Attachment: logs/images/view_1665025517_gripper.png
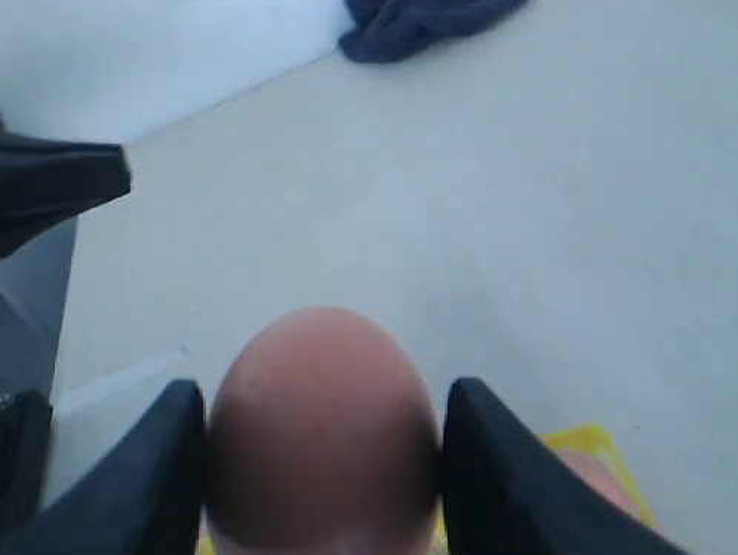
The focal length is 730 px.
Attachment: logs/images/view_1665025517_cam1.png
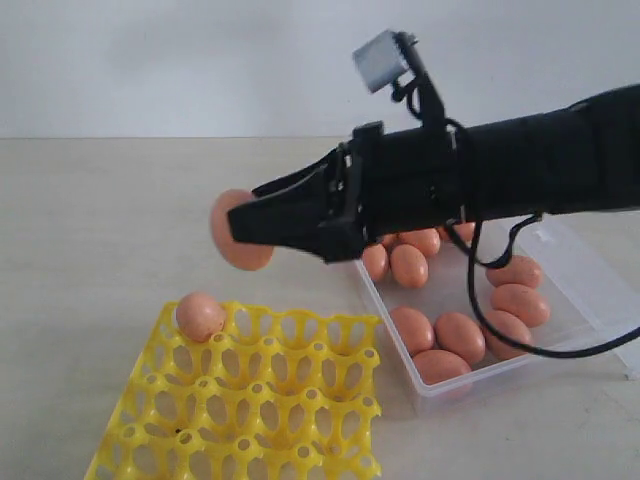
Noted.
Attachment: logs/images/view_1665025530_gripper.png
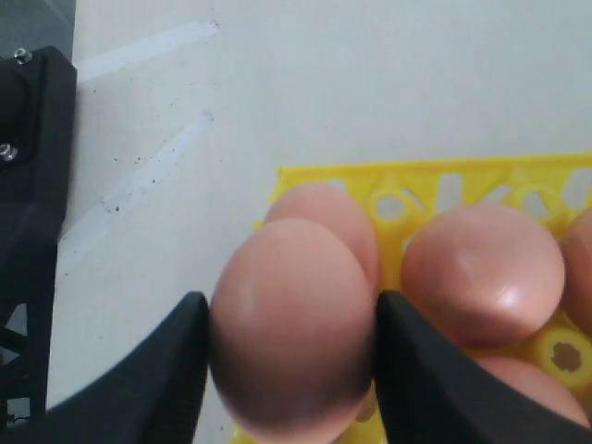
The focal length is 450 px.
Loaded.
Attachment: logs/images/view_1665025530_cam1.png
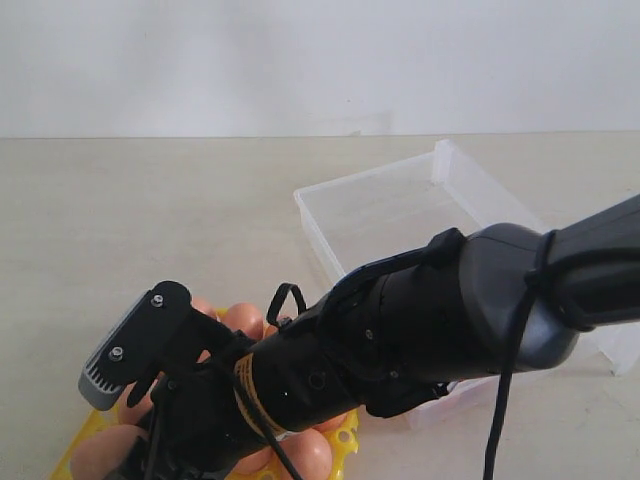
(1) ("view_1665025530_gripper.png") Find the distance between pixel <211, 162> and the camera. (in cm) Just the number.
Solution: 25.0
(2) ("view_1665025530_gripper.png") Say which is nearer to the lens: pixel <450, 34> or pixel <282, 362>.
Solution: pixel <282, 362>
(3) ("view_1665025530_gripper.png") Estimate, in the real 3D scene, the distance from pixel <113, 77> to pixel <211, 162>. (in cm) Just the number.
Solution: 10.7
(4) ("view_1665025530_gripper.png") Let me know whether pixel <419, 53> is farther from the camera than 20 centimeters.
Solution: yes
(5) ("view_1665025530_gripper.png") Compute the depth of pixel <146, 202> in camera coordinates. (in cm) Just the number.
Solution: 24.7
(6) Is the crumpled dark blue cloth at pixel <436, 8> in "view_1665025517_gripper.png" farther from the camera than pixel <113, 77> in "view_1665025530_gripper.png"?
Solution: yes
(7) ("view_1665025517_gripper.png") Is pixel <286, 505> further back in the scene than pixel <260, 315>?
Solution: no
